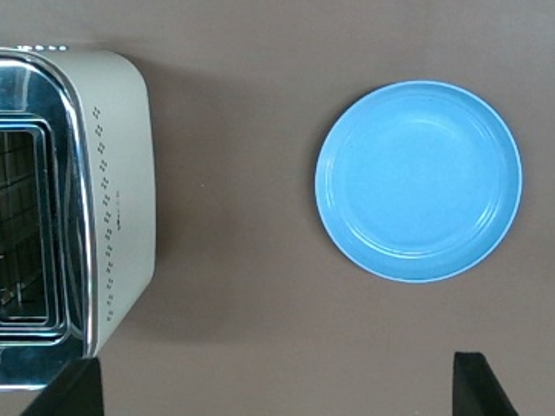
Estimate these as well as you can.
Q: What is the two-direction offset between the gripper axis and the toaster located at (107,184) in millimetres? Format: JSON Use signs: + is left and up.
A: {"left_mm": 150, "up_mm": 7}
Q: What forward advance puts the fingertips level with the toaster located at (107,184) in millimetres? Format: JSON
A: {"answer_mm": 282}
